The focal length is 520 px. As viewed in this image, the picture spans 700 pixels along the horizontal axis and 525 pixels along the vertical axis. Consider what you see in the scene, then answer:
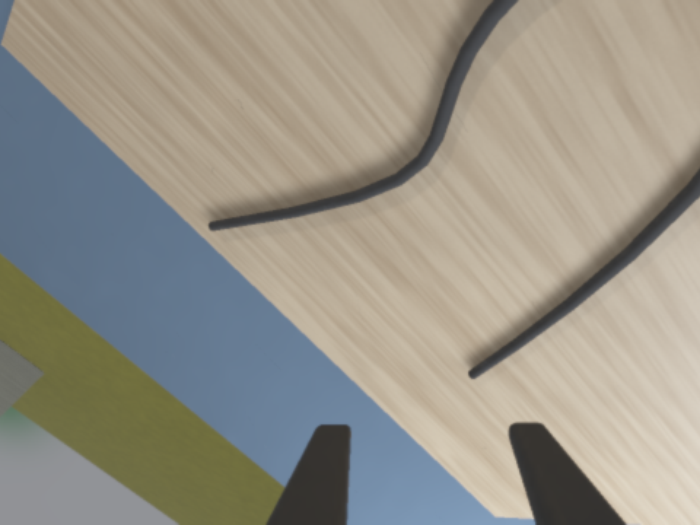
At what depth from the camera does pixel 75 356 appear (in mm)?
2491

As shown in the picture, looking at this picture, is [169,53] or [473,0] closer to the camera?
[473,0]

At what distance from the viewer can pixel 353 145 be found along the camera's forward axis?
0.510 ft

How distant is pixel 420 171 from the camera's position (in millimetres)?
151

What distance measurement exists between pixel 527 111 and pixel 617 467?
16.2 centimetres

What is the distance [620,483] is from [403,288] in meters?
0.13

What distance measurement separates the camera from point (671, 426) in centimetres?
17.7

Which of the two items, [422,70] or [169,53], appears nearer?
[422,70]

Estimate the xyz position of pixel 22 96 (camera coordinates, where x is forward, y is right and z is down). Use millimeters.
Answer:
(211, -128, -65)

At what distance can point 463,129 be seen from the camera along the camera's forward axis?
136 millimetres

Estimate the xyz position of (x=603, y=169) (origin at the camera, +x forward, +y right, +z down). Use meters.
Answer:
(0.126, 0.064, -0.023)

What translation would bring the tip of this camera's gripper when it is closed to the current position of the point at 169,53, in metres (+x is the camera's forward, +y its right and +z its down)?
(0.061, -0.071, -0.098)

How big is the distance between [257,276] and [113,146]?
0.247 feet

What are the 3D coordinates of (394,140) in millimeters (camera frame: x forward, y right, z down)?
(148, 13, -35)

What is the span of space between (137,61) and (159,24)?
2.0cm

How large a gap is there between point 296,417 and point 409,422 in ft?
0.27

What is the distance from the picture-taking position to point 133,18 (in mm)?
160

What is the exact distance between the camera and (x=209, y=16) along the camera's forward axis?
0.484 ft

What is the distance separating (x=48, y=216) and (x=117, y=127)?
10.0cm

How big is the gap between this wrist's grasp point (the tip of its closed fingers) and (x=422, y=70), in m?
0.09

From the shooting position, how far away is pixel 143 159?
20.5 cm

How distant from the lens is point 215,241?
0.726 ft
